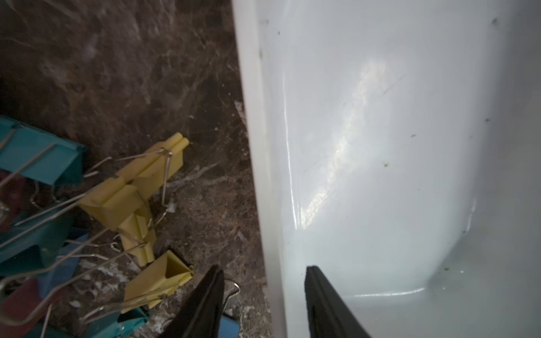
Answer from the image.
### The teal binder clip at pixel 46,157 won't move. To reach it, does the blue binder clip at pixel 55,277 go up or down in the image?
up

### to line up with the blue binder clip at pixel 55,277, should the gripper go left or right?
left

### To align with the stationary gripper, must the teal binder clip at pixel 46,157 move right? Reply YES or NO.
YES

